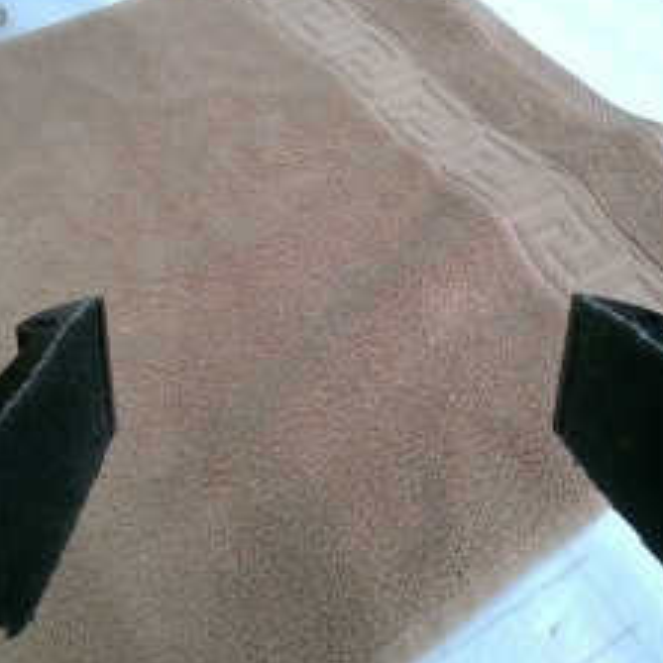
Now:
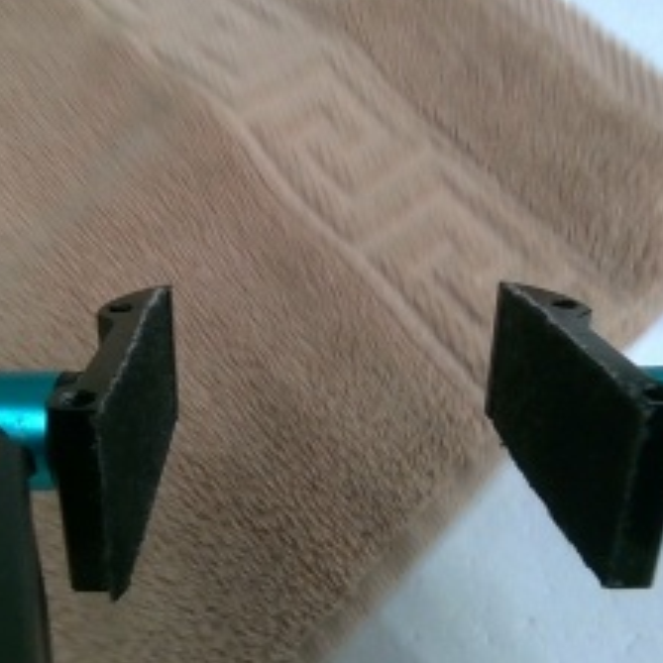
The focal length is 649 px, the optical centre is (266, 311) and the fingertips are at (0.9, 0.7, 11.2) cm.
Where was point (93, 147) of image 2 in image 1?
[406, 223]
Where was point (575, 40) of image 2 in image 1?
out of view
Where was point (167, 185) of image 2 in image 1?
[466, 253]
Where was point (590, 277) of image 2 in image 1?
out of view
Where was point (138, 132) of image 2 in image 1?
[438, 217]
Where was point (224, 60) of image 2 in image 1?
[491, 180]
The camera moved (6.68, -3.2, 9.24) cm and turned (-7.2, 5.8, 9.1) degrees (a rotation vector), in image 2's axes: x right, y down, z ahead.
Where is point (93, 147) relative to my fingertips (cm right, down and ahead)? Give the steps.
In image 1: (406, 223)
Lens distortion: small
With the camera's turn undone = (406, 223) rotated by (7.2, -5.8, -9.1) degrees = (319, 124)
Disparity in x = 319 − 93 = 226 px
Pixels from centre = 319 − 266 = 53 px
Depth = (focal length × move right − pixels from centre × move ahead) / disparity = (649 × 6.68 − 53 × 9.24) / 226 = (4335.32 − 489.72) / 226 = 3845.6 / 226 = 17.0 cm
Right of the camera = (x − centre x) × depth / focal length = (93 − 266) × 17.0 / 649 = -4.5 cm
Down from the camera = (y − centre y) × depth / focal length = (147 − 311) × 17.0 / 649 = -4.3 cm
From the fingertips = (right, down, depth) − fingertips = (-4.5, -4.3, 17.0) − (0.9, 0.7, 11.2) = (-5.4, -5.0, 5.8) cm
Between the fingers? no
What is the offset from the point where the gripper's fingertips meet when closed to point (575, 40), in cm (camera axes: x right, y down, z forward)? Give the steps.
In image 1: out of view, so can't triangulate
Depth by eye ≈ 18.1 cm
Right of the camera = (x − centre x) × depth / focal length = (575 − 266) × 18.1 / 649 = 8.6 cm
Down from the camera = (y − centre y) × depth / focal length = (40 − 311) × 18.1 / 649 = -7.6 cm
From the fingertips = (right, down, depth) − fingertips = (8.6, -7.6, 18.1) − (0.9, 0.7, 11.2) = (7.7, -8.3, 6.9) cm
Between the fingers? no
